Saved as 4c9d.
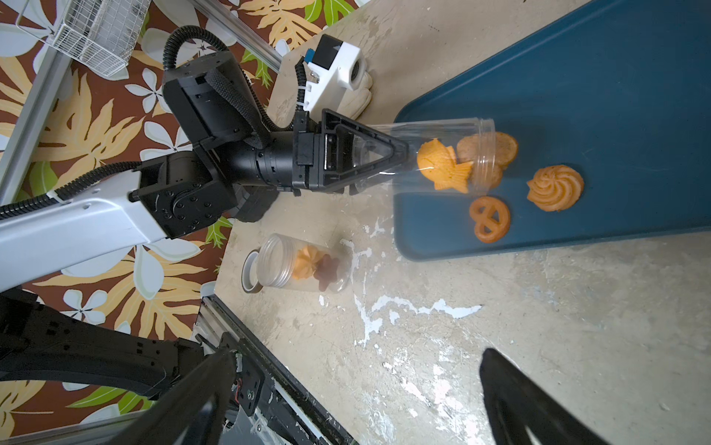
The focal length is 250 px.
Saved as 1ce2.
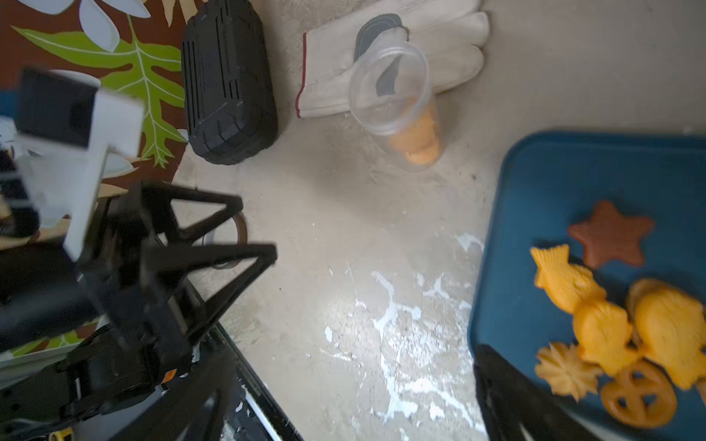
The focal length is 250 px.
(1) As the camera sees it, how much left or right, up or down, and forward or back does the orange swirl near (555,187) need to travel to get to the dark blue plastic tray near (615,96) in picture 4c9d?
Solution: 51 millimetres to the right, then 76 millimetres up, then 4 millimetres back
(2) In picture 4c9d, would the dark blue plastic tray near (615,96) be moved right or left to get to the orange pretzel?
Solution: Left
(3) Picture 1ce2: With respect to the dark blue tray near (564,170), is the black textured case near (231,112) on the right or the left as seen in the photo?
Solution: Left
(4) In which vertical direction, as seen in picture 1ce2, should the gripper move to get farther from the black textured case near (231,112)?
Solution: Down
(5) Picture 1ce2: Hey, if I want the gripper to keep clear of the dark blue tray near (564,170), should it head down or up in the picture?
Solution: Down
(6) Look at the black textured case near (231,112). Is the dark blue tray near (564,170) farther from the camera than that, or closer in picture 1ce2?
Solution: Closer
